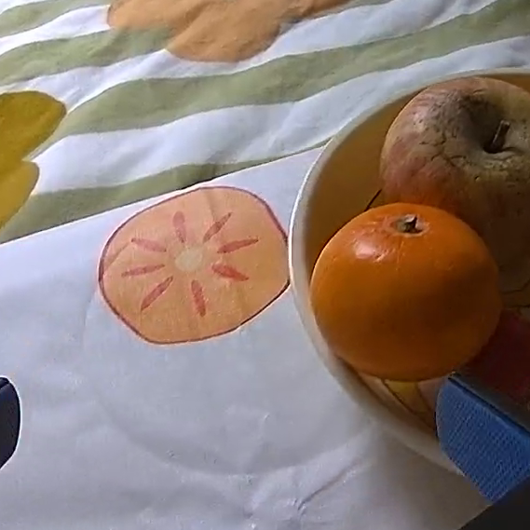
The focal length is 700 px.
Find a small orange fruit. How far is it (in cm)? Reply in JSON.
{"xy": [407, 302], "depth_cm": 19.0}
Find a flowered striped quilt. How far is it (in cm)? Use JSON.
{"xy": [180, 24], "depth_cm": 76.6}
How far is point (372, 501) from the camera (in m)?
0.21
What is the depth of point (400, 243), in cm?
19.7
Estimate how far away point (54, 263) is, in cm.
30.9
